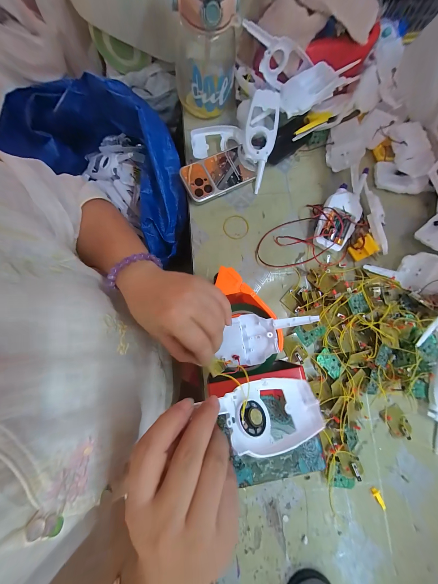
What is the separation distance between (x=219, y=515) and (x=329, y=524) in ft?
0.963

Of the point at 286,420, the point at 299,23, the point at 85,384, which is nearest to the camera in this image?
the point at 85,384

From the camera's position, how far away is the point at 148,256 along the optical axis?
0.771 ft

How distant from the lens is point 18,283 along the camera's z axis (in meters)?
0.158

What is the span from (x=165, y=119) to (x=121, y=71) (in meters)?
0.151

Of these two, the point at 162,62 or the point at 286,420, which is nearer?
the point at 286,420

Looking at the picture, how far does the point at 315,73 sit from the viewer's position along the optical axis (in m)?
0.369

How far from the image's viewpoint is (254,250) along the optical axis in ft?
1.225

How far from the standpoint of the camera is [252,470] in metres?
0.217

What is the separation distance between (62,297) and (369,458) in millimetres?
459

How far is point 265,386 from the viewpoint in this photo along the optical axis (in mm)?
215

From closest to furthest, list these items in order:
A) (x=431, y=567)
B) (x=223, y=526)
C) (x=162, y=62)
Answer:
1. (x=223, y=526)
2. (x=431, y=567)
3. (x=162, y=62)

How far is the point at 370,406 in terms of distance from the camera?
31.9 centimetres

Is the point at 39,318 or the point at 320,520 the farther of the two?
the point at 320,520

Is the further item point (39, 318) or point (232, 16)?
point (232, 16)

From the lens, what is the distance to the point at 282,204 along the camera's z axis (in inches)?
15.46

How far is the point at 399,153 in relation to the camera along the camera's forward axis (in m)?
0.379

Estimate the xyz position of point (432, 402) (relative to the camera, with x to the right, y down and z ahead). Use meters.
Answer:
(0.324, 0.168, 0.307)

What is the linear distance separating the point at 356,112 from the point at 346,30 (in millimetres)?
119

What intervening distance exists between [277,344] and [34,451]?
0.803 ft

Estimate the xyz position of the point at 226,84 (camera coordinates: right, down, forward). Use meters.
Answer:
(0.013, -0.385, 0.374)

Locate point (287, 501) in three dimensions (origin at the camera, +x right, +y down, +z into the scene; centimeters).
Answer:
(9.9, 30.0, 29.0)

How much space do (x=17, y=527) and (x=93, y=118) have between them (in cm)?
60.6
